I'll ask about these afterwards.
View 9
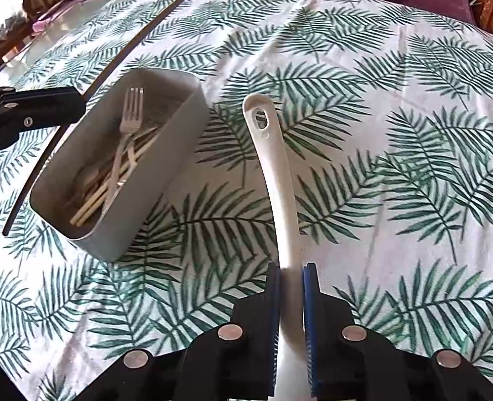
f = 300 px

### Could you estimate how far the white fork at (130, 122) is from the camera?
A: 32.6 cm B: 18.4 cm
A

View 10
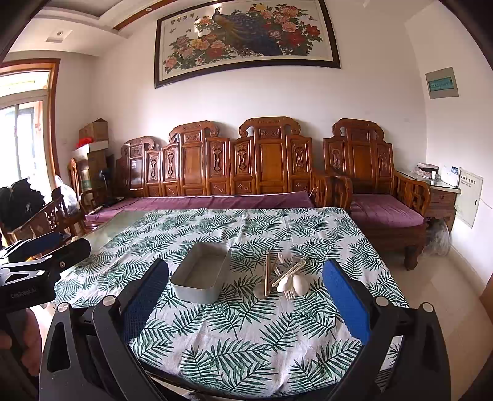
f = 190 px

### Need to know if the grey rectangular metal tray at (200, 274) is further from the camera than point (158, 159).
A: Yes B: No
B

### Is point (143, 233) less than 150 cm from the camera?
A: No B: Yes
B

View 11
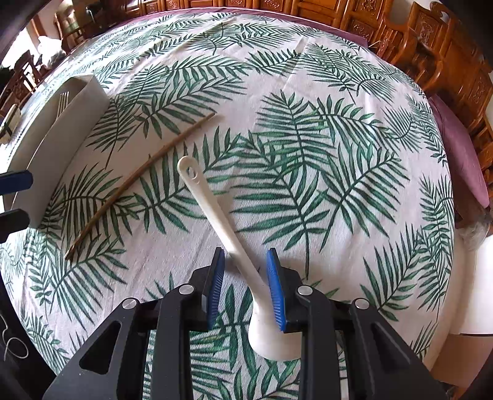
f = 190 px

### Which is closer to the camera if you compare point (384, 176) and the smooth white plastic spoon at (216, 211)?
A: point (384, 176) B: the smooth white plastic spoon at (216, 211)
B

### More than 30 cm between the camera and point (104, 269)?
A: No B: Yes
A

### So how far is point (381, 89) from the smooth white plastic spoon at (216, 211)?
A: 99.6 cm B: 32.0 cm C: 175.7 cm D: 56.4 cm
B

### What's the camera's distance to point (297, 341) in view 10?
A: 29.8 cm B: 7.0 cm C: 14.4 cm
A

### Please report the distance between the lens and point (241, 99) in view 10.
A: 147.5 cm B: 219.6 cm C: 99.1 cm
A

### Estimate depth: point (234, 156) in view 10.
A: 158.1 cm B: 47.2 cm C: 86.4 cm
A

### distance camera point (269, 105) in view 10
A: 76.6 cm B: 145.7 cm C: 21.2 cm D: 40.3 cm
B

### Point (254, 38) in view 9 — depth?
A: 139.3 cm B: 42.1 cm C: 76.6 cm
B

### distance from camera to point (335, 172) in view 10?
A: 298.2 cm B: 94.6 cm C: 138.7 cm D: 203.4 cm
C

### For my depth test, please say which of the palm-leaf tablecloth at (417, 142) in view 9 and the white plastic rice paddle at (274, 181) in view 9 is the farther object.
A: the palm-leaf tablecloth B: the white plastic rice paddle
A

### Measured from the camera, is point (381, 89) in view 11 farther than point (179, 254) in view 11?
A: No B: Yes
B

